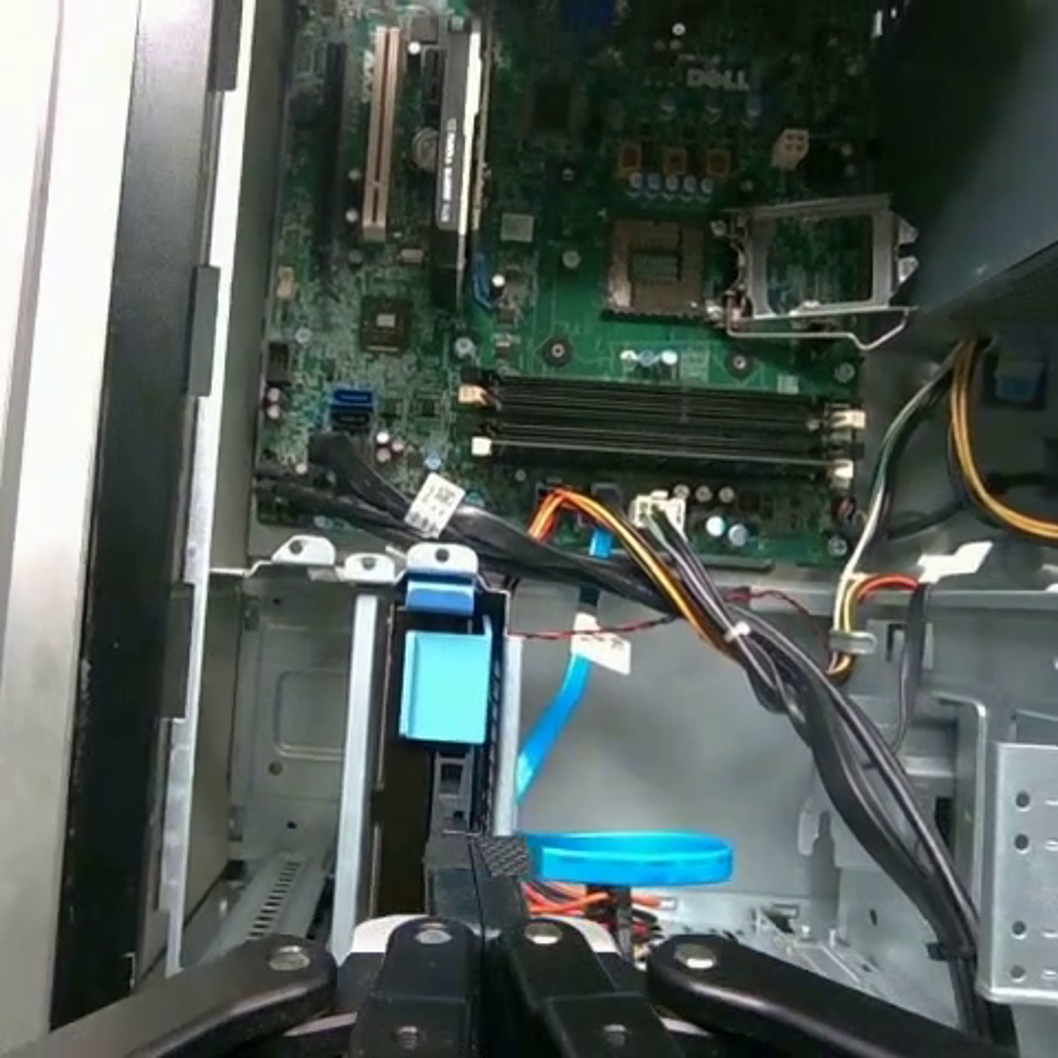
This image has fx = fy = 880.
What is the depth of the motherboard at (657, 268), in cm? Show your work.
Real size ≈ 24.5 cm
Edges: (279, 235), (894, 290)
Size in pixels = sqrt((894 - 279)^2 + (290 - 235)^2) = 617 px
Depth = focal length * real size / size in pixels = 880 * 24.5 / 617 = 34.9 cm
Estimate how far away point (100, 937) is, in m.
0.195
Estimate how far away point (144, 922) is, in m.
0.200
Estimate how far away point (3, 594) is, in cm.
37.8
